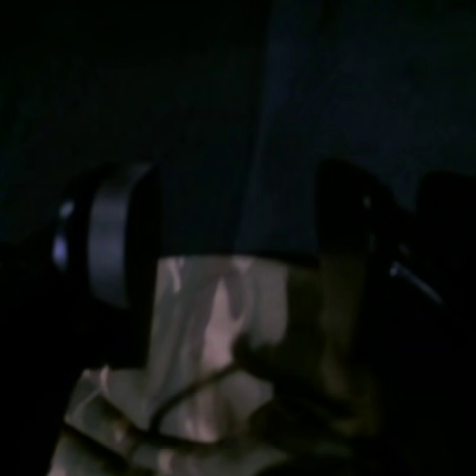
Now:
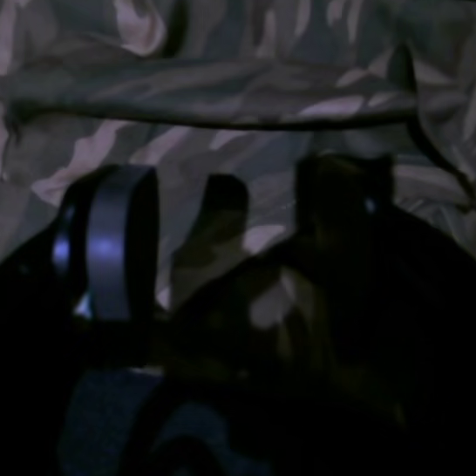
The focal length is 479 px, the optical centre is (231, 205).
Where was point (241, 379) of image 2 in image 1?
out of view
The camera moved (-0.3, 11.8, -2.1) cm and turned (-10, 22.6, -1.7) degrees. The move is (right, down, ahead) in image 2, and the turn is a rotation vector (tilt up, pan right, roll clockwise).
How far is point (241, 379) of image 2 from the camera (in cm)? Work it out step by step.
In image 1: out of view, so can't triangulate
Depth: about 18.5 cm
